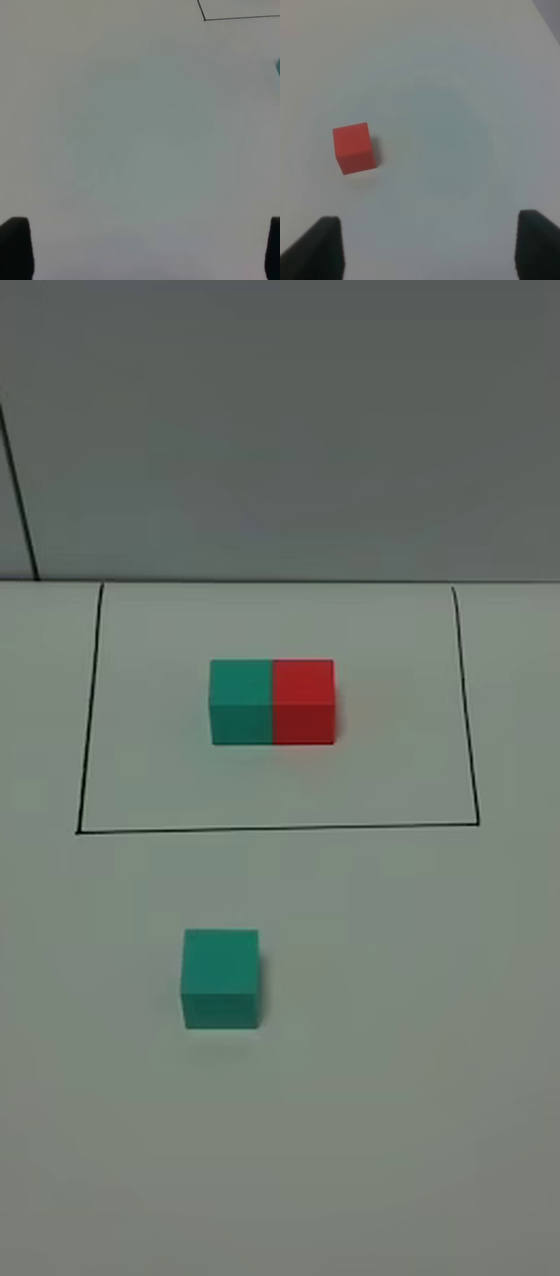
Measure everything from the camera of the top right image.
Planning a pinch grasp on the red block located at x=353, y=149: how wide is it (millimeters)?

40 mm

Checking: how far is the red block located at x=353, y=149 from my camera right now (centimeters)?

31.8 cm

